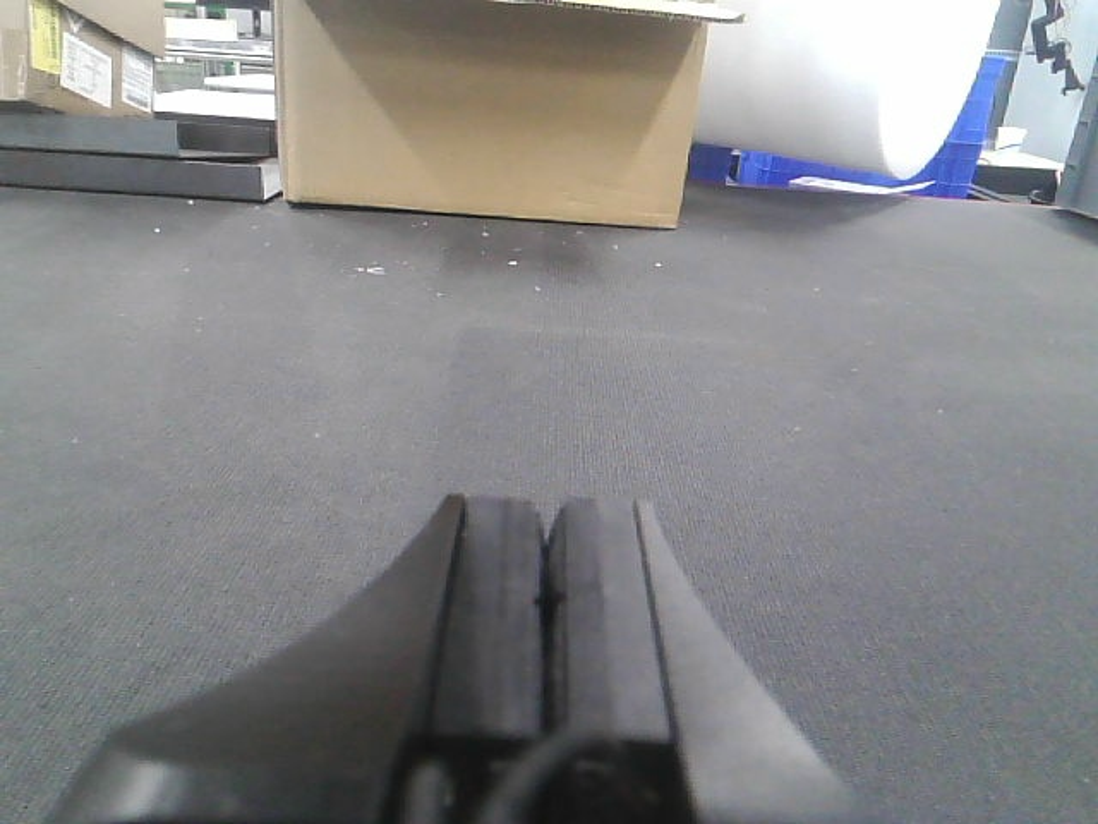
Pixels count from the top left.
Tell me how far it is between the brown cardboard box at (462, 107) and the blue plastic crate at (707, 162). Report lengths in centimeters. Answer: 53.3
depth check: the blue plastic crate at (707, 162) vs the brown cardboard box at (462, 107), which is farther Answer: blue plastic crate
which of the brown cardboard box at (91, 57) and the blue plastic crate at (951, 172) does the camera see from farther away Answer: blue plastic crate
